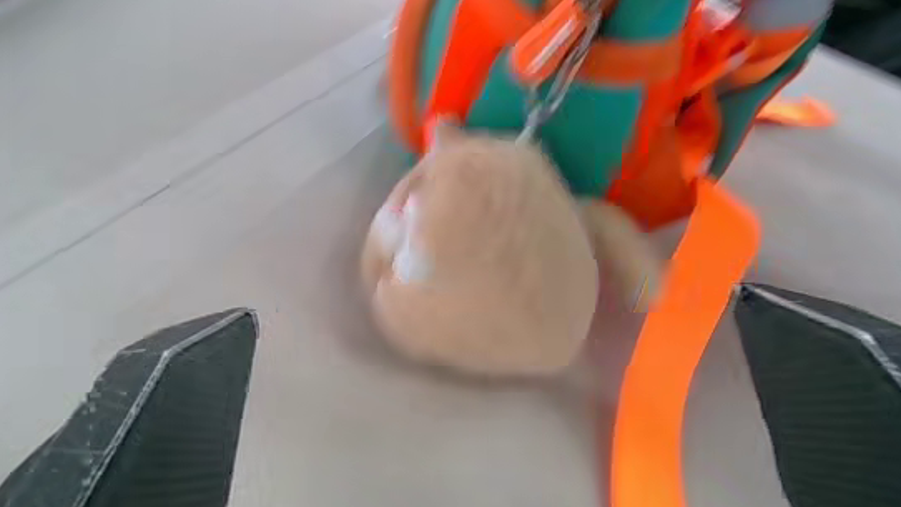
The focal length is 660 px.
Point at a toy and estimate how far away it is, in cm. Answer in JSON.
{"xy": [484, 251], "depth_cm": 18.4}
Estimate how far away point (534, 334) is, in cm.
19.7
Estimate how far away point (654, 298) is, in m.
0.213
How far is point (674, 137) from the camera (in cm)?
24.4
